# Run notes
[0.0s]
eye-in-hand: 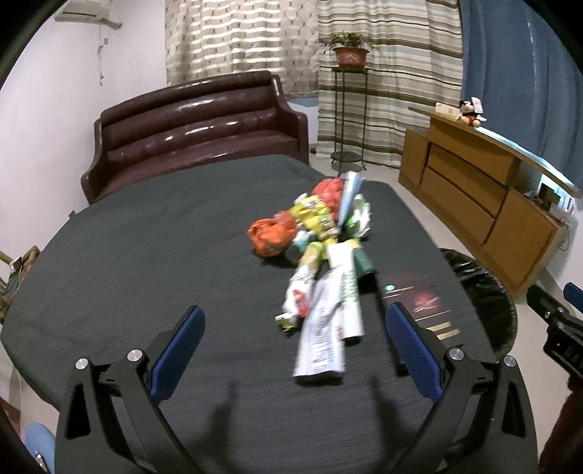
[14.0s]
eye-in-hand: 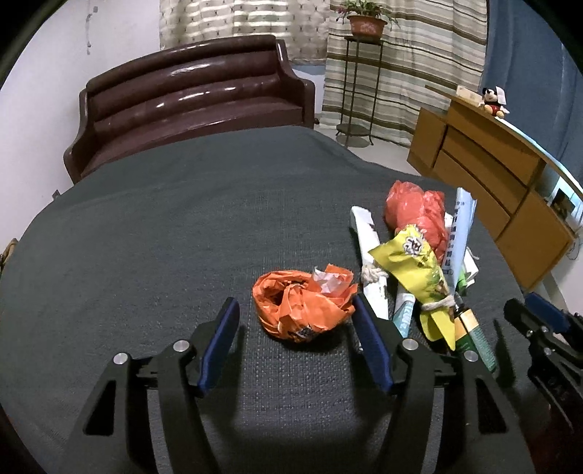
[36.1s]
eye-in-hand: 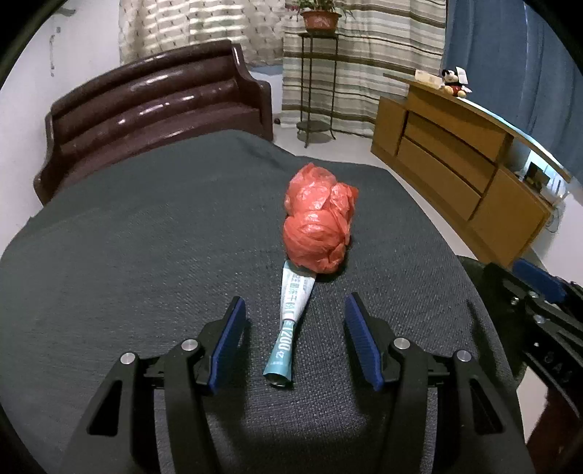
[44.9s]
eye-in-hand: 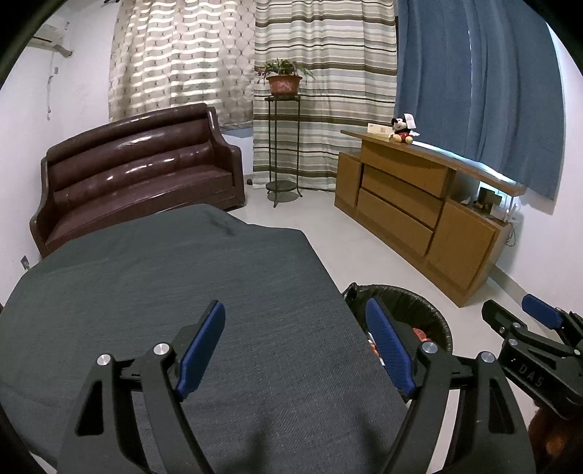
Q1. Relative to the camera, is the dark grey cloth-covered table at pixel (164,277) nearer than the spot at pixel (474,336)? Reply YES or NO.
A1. YES

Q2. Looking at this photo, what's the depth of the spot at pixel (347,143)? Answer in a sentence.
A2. The camera sees the spot at pixel (347,143) at a depth of 72.5 inches.

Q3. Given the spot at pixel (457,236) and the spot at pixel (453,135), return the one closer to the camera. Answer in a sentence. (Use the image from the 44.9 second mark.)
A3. Of the spot at pixel (457,236) and the spot at pixel (453,135), the camera is closer to the spot at pixel (457,236).

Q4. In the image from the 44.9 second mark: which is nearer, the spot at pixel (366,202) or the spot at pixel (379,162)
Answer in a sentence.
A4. Looking at the spot at pixel (366,202) and the spot at pixel (379,162), what sits nearer the lens is the spot at pixel (379,162).

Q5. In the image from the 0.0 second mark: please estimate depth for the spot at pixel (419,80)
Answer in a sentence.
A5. The spot at pixel (419,80) sits 49.5 inches from the camera.

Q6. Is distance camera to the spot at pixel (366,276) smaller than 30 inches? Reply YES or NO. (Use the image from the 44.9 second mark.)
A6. NO

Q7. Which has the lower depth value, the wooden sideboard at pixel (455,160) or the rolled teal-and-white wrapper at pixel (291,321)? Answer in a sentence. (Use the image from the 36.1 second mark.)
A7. For the wooden sideboard at pixel (455,160) versus the rolled teal-and-white wrapper at pixel (291,321), closer to the camera is the rolled teal-and-white wrapper.

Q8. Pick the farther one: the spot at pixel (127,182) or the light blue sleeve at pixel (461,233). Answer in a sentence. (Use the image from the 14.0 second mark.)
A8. Out of the spot at pixel (127,182) and the light blue sleeve at pixel (461,233), the one further from the camera is the spot at pixel (127,182).

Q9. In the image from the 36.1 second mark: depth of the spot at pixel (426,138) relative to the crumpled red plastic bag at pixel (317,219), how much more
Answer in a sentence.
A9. The front-to-back separation from the crumpled red plastic bag at pixel (317,219) back to the spot at pixel (426,138) is 34.2 inches.

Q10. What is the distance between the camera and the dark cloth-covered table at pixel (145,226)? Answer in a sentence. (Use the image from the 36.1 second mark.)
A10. The dark cloth-covered table at pixel (145,226) lies at roughly 7.1 inches from the camera.

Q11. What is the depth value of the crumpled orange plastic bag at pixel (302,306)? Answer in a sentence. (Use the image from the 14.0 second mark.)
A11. The crumpled orange plastic bag at pixel (302,306) has a depth from the camera of 4.1 inches.

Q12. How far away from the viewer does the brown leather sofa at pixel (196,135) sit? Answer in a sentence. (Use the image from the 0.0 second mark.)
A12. Along the camera's viewing axis, the brown leather sofa at pixel (196,135) is 63.8 inches out.

